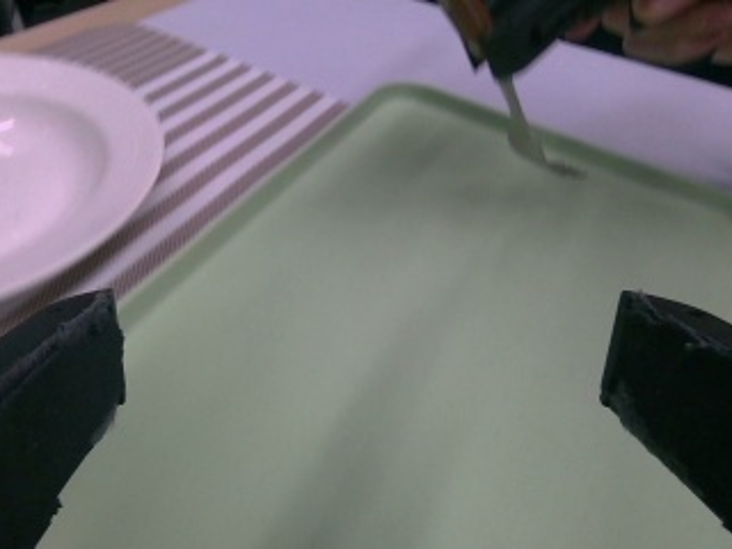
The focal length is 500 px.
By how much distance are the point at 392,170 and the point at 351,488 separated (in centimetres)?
20.0

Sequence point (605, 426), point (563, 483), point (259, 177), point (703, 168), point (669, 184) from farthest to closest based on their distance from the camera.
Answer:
point (703, 168)
point (669, 184)
point (259, 177)
point (605, 426)
point (563, 483)

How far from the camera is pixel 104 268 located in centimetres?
23.0

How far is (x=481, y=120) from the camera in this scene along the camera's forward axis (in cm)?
37.1

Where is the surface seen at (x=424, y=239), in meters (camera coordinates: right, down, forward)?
(0.031, -0.020, 0.279)

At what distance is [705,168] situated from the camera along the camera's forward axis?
1.255 ft

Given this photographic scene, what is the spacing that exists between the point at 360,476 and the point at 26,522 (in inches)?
5.54

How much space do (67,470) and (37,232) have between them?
0.683 ft

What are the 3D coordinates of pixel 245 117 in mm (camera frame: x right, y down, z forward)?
(-85, -110, 340)

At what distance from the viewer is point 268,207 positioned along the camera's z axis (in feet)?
0.902

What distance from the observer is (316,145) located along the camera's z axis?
309 mm

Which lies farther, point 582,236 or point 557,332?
point 582,236

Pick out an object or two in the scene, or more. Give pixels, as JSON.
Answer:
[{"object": "tines", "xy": [534, 142]}]

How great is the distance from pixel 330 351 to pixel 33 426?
0.164m

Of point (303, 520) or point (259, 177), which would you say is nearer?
point (303, 520)

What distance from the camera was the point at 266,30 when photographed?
1.443 feet

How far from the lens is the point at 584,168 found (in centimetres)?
35.5

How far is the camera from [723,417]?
2.82 inches
